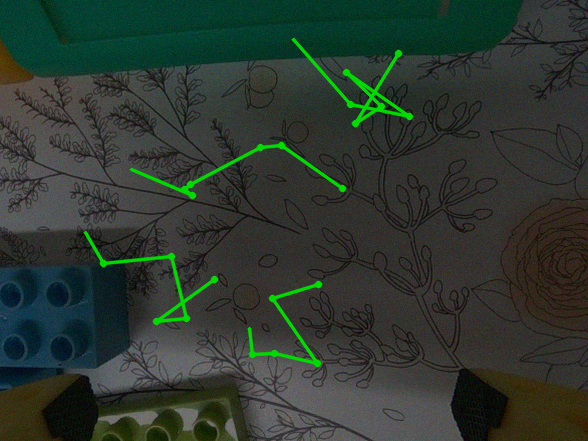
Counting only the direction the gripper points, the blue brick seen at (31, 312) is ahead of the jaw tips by 3 cm.
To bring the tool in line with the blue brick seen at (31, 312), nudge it left.
